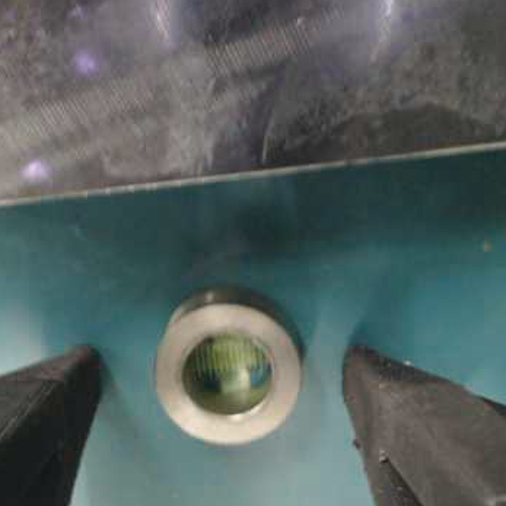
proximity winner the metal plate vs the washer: the metal plate
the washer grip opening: 0.024 m
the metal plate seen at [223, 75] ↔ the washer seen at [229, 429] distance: 0.061 m
